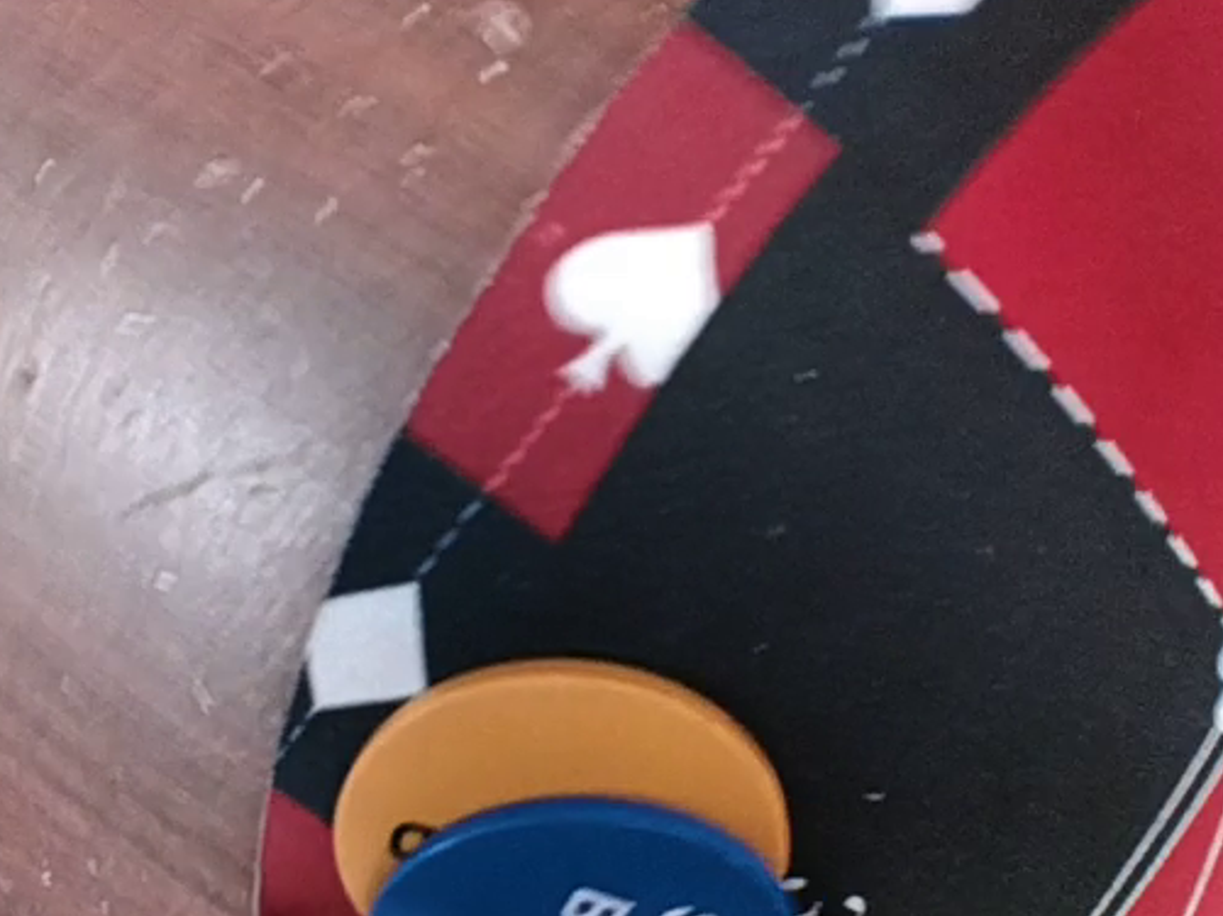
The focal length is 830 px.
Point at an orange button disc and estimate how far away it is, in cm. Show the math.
Pixel: (506, 734)
Edges: (340, 797), (765, 757)
Apparent span = √((765 − 340)² + (797 − 757)²) = 427 px
Real span ≈ 4.3 cm
Depth = focal length × real span / apparent span = 830 × 4.3 / 427 = 8.4 cm
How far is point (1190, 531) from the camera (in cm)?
6.8
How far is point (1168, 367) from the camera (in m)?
0.062
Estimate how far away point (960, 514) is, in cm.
7.0
